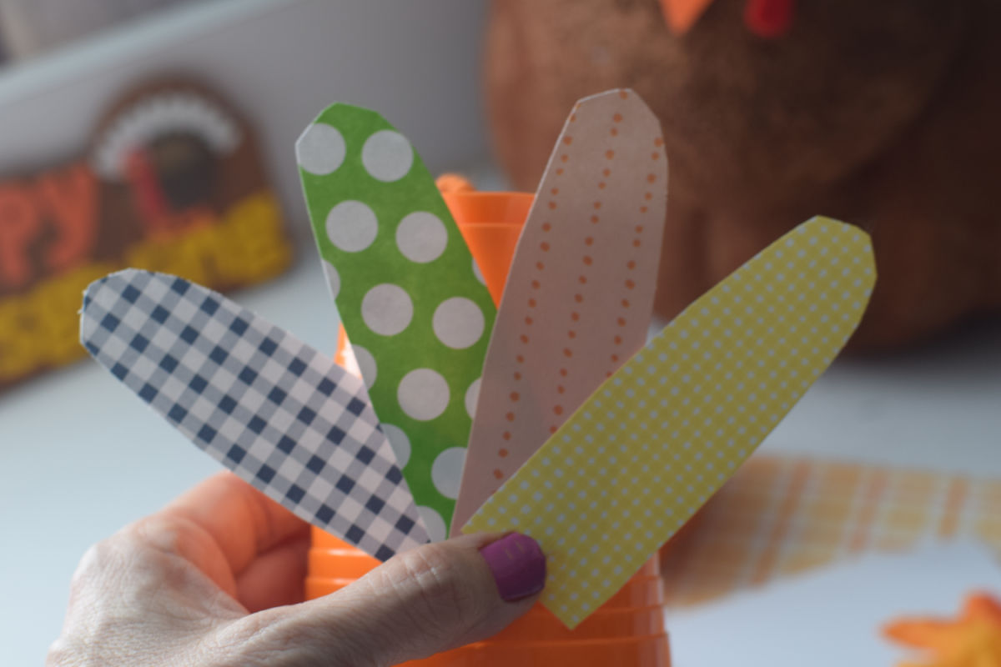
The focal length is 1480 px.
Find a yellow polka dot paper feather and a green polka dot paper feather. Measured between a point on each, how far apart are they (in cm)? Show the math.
Yellow polka dot paper feather: pixel (682, 415), depth ≈ 30.8 cm
Green polka dot paper feather: pixel (399, 293), depth ≈ 31.2 cm
Gap across the image ≈ 6.4 cm
Depth gap = 31.2 − 30.8 = 0.4 cm
Total distance = √(gap across the image² + depth gap²) = √(6.4² + 0.4²) = 6.4 cm
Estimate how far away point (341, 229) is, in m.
0.308
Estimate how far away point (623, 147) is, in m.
0.309
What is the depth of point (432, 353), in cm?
31.6
